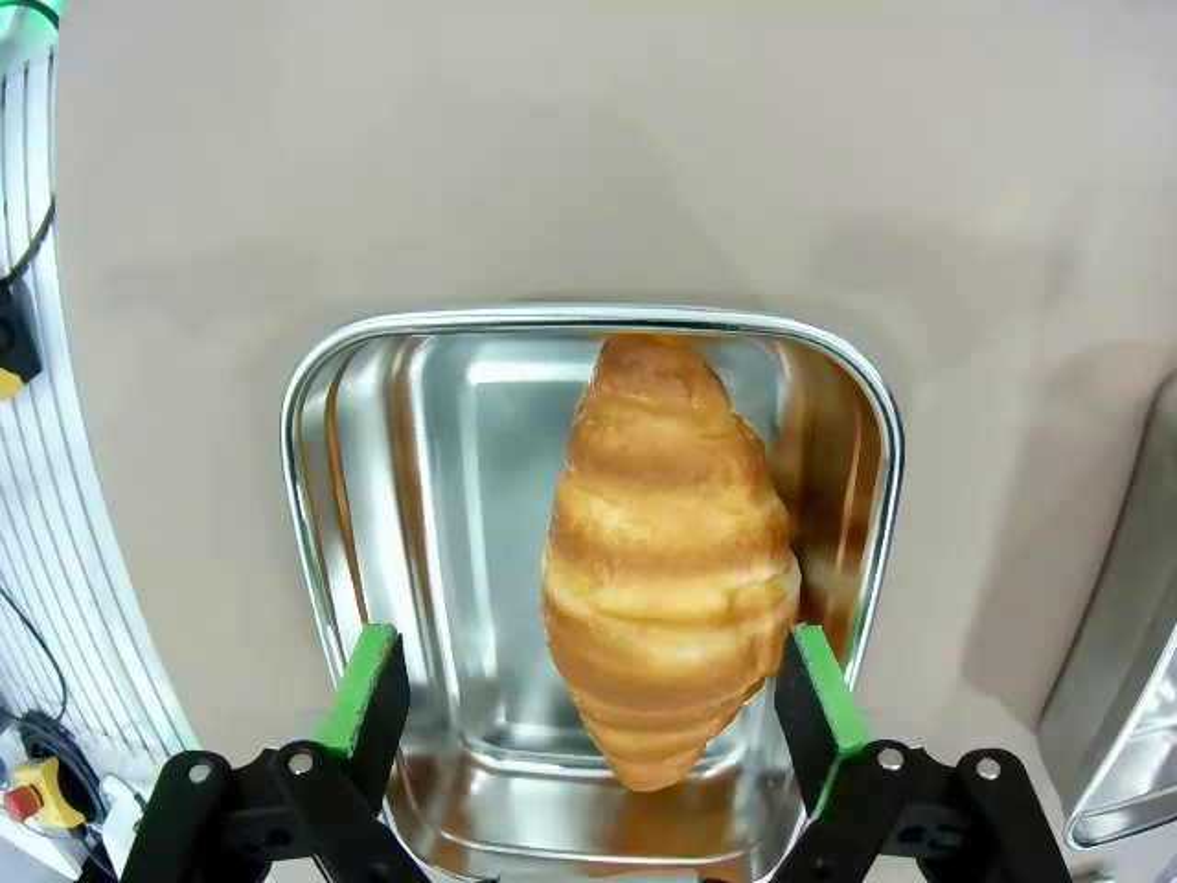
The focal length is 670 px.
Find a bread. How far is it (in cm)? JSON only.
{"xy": [664, 552], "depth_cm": 14.9}
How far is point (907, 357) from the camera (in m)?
0.167
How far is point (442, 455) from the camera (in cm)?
18.7
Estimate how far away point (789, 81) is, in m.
0.144
